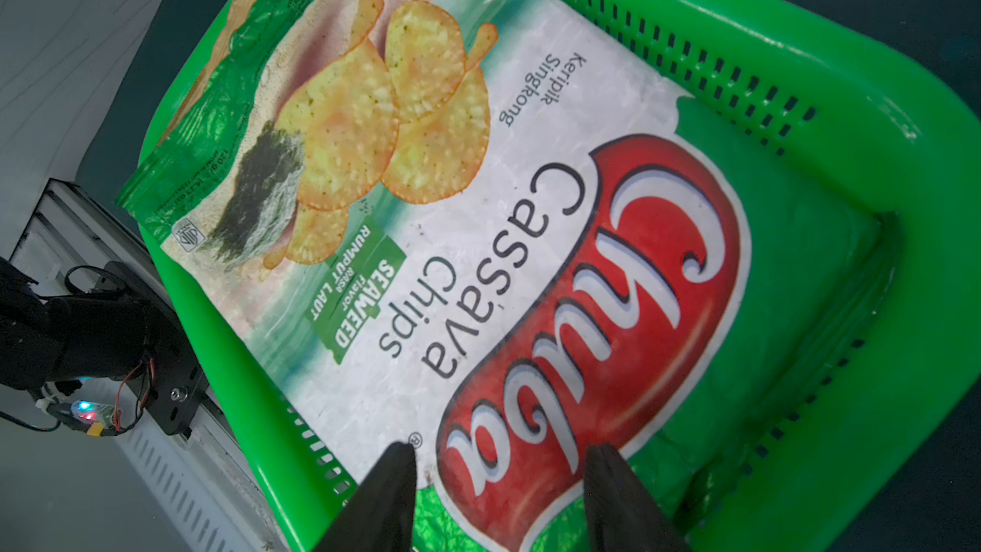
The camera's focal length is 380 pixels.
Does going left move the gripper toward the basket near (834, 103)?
no
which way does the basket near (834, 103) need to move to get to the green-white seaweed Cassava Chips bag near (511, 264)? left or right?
left
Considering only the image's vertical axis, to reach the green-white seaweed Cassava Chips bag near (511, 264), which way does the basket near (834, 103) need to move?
down
